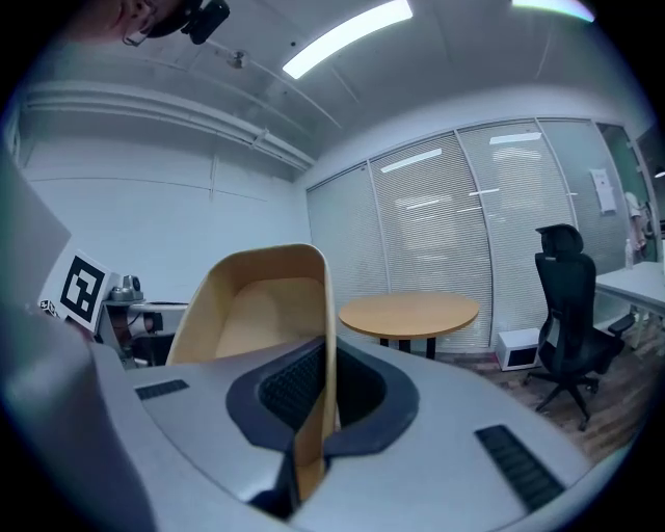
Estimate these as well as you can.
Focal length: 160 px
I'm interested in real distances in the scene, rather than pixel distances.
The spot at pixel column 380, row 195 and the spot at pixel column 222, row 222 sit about 1.89 metres from each other.
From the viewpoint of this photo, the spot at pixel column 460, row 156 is 1.17 metres away.
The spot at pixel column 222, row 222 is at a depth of 1.59 metres.
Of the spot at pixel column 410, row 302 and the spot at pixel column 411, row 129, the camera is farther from the spot at pixel column 411, row 129.
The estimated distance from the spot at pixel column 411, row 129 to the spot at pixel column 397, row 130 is 0.18 metres.
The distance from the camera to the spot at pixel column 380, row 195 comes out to 1.74 metres.
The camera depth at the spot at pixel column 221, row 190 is 1.60 metres.
